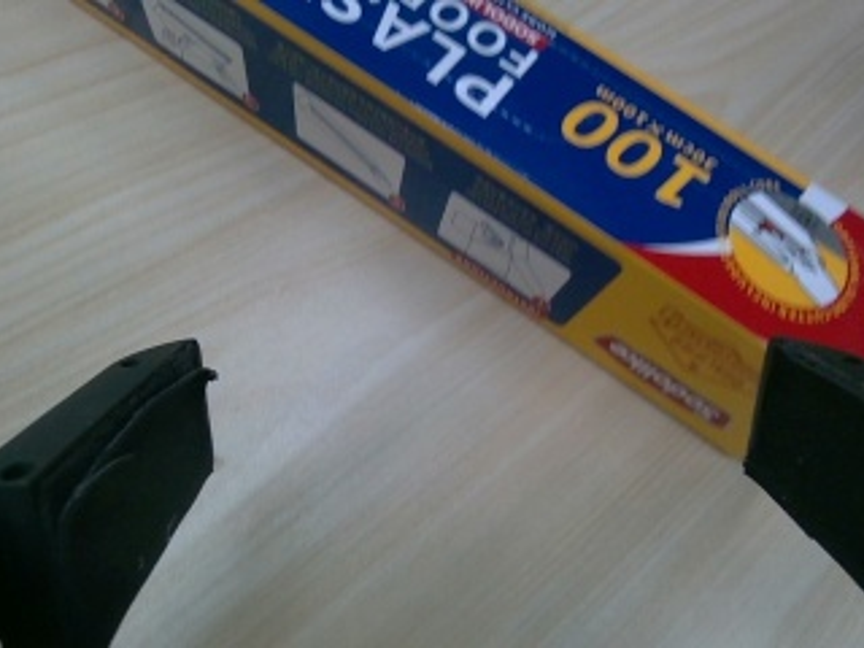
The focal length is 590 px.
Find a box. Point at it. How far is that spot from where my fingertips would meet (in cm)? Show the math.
Where the fingertips would meet: at (471, 363), depth ≈ 11.4 cm
Box: at (638, 228), depth ≈ 13.4 cm
Forward = object depth − fingertip depth = 13.4 − 11.4 = 2.0 cm
Right of the fingertips ≈ 4.0 cm
Down from the fingertips ≈ -2.9 cm
Total distance = √(forward² + right² + down²) = √(2.0² + 4.0² + (-2.9)²) = 5.3 cm
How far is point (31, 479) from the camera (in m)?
0.06
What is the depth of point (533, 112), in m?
0.14
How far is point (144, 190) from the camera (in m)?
0.17
